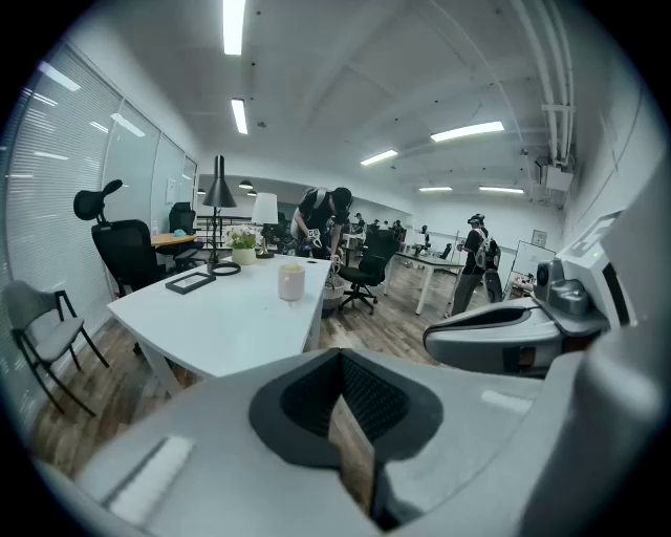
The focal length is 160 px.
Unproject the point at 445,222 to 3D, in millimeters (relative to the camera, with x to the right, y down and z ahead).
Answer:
(4089, -1781, 5218)

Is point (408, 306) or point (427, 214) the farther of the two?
point (427, 214)

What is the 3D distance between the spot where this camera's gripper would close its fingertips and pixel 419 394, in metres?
0.07

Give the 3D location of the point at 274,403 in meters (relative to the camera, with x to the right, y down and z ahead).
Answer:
(-0.022, 0.048, 0.044)

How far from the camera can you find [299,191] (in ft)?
14.16

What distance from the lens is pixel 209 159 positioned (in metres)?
2.88

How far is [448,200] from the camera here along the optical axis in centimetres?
505.4

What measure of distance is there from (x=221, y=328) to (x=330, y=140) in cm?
445.0

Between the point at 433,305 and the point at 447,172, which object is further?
the point at 447,172

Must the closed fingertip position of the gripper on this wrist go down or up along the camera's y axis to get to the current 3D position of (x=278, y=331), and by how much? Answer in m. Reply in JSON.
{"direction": "down", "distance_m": 0.084}

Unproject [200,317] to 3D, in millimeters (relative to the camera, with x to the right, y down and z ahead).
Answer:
(-332, 116, 306)

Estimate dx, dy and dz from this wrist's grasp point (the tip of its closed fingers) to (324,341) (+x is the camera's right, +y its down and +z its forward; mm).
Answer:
(-127, 608, 1268)

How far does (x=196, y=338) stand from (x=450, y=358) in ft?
1.33

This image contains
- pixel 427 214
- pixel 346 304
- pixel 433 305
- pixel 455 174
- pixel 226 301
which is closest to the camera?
pixel 226 301

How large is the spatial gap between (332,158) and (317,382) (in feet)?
16.67

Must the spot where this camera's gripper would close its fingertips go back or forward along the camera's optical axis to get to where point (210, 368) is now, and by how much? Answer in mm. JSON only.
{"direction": "forward", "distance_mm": 84}

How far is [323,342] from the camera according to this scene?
1.36 meters

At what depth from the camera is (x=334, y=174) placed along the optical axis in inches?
167.27

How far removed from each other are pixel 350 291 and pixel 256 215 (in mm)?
1608

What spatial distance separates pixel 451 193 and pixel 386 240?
535.4 centimetres

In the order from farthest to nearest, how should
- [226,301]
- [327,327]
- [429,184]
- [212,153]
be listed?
[429,184], [212,153], [327,327], [226,301]

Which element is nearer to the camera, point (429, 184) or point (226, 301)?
point (226, 301)

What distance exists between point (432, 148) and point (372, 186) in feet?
7.27

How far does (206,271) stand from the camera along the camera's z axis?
0.57m

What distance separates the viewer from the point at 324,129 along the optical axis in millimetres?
2868

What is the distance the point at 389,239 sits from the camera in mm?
2001

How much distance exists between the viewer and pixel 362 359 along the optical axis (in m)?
0.09
